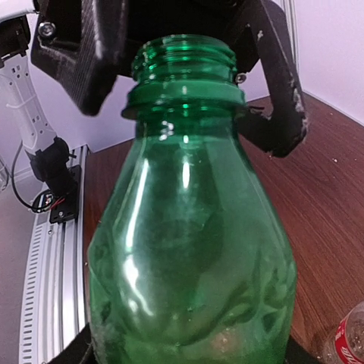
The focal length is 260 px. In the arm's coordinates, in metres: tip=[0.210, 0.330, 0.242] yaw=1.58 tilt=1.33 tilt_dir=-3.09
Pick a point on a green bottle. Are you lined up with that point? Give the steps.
Green bottle: pixel (187, 250)
Going straight down, the gripper lands at: (182, 318)
Error right in the image ~ 0.013 m
Error up in the image ~ -0.012 m, ignoring height (the point only appears above the landing spot because of the viewpoint)
Image right, in the arm's axes = (cos(yaw), sin(yaw)) = (cos(1.58), sin(1.58)) = (-0.009, 1.000)
Image up, in the arm's axes = (-sin(yaw), cos(yaw)) = (-1.000, -0.009)
Move = error right * image right + error up * image up = 0.013 * (-0.009, 1.000) + (-0.012) * (-1.000, -0.009) = (0.012, 0.013) m
New position = tip + move = (0.210, 0.330) + (0.012, 0.013) = (0.222, 0.343) m
Length of the move = sqrt(0.012**2 + 0.013**2) = 0.018 m
Lined up (within 0.02 m)? 0.018 < 0.02, so yes
